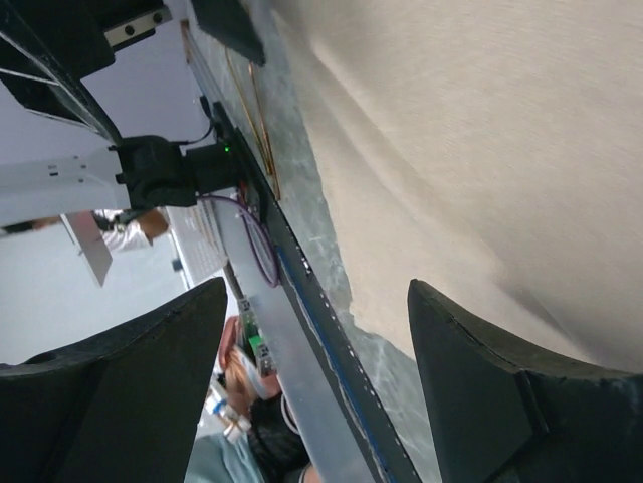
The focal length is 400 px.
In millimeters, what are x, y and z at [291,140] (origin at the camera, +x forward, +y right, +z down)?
(339, -32, -85)

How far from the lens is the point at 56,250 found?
2.757m

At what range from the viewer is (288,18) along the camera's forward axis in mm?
272

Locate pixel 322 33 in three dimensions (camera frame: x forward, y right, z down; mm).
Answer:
(235, -4, -123)

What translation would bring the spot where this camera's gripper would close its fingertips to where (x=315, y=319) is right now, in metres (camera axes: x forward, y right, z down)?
(0.284, -0.009, 0.069)

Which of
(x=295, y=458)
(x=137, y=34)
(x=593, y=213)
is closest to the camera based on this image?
(x=593, y=213)

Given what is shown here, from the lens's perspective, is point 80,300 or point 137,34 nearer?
point 137,34

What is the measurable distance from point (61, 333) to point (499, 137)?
10.601ft

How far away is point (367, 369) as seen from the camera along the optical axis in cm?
33.6

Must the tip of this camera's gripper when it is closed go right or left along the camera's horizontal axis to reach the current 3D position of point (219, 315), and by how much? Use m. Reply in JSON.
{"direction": "left", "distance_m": 0.034}

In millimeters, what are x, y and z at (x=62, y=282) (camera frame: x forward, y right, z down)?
(2731, -1860, 299)

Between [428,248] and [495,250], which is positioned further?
[428,248]

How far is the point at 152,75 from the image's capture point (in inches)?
27.52

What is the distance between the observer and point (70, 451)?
6.4cm

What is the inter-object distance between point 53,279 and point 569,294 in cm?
328.1

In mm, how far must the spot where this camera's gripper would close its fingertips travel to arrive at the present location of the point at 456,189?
74

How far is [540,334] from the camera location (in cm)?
14.8

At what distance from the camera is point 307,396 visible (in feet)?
1.961

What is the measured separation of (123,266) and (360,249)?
9.847 feet

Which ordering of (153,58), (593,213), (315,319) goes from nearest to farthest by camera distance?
1. (593,213)
2. (315,319)
3. (153,58)

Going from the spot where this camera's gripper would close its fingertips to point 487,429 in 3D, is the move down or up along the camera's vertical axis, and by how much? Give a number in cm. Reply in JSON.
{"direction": "down", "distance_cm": 1.7}

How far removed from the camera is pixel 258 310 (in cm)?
83.4

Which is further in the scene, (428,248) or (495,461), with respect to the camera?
(428,248)

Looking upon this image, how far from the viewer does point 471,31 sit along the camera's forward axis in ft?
0.449

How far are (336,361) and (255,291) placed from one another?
408 millimetres

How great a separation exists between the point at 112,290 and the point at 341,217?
9.794ft

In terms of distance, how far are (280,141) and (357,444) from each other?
1.058 feet
